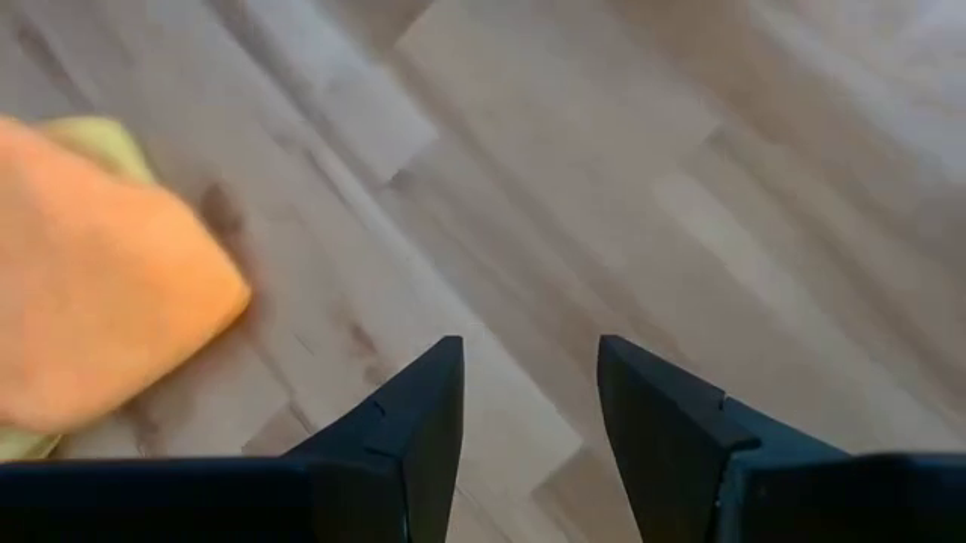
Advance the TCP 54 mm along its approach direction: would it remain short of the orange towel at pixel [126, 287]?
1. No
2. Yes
2.
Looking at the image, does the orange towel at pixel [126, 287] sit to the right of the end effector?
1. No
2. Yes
1.
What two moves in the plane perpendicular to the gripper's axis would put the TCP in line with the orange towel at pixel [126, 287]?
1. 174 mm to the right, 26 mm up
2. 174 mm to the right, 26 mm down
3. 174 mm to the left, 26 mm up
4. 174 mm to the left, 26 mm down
4.
